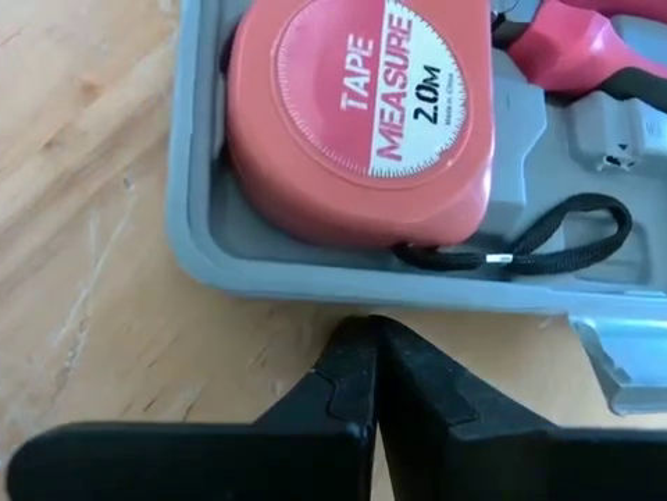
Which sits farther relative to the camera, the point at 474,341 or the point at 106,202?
the point at 474,341

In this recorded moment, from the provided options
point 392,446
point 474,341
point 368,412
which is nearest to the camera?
point 368,412

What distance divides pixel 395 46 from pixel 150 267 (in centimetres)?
6.3

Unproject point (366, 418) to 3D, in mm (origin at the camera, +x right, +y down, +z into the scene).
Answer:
(4, 22, 60)

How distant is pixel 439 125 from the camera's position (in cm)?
8.4

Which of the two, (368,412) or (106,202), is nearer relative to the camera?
(368,412)

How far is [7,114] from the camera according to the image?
8.4cm

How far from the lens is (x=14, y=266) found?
0.080 m

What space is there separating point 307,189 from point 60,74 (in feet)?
0.191

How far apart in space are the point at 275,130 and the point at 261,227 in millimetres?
22

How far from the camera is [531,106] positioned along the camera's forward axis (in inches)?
4.26

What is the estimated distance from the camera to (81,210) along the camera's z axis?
8.5 centimetres

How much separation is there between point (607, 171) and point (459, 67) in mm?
57

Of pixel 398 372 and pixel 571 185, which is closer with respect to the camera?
pixel 398 372

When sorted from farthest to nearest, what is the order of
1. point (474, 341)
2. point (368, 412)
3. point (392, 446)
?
point (474, 341) > point (392, 446) > point (368, 412)

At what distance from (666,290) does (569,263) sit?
34 millimetres

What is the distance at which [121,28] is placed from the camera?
9.4 centimetres

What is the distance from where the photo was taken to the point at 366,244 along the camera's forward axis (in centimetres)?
8.5

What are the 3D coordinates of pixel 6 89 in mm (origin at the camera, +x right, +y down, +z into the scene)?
(-64, -31, 84)

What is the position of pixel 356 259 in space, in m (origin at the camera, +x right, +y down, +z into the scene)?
(0.004, 0.002, 0.091)

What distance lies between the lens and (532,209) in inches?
4.26

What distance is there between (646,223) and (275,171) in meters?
0.100

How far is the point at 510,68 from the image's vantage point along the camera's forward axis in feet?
0.363
